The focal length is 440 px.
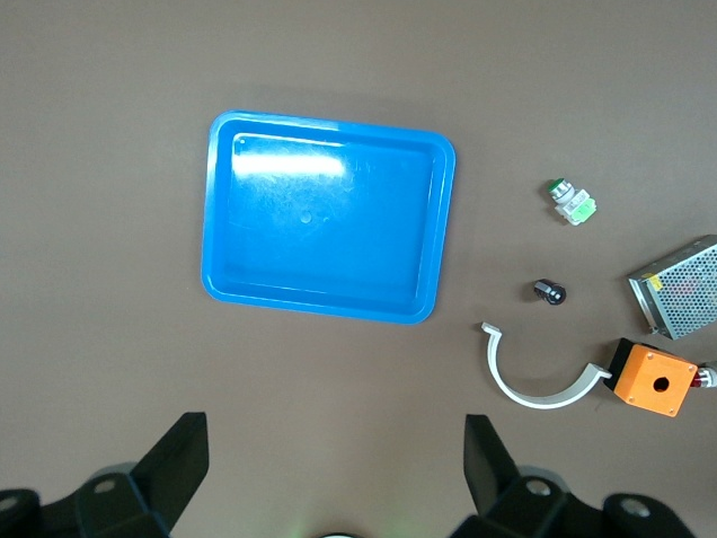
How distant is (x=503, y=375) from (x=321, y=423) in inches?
11.31

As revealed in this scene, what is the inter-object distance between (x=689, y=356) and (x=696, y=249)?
0.539ft

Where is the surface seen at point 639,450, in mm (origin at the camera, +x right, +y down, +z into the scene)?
(434, 280, 659)

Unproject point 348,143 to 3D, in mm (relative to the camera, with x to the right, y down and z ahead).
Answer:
(-13, -174, 609)

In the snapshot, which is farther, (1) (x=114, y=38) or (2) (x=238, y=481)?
(2) (x=238, y=481)

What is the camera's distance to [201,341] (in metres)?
0.665

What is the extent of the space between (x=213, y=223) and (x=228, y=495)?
44.0 cm

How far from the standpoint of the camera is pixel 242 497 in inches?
27.64

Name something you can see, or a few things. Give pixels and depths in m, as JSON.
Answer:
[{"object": "table", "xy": [336, 433], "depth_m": 0.677}]

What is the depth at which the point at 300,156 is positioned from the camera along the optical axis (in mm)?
615

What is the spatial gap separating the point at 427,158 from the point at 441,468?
0.474 m

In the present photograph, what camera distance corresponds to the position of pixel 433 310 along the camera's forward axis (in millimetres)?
641

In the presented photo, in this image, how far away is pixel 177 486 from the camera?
0.128 m

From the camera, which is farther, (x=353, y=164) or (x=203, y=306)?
(x=203, y=306)

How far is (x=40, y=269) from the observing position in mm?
659

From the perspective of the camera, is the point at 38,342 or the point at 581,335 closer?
the point at 581,335

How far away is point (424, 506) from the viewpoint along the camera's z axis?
690mm

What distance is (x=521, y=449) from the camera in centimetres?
66.8
